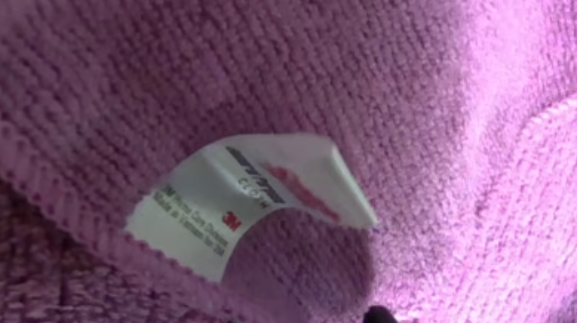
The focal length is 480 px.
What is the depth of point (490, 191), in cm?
12.9
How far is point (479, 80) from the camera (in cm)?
10.7
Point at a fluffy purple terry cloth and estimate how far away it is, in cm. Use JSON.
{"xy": [487, 31], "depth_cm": 10.2}
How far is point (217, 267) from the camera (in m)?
0.081
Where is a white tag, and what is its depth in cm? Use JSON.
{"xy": [255, 174], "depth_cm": 8.0}
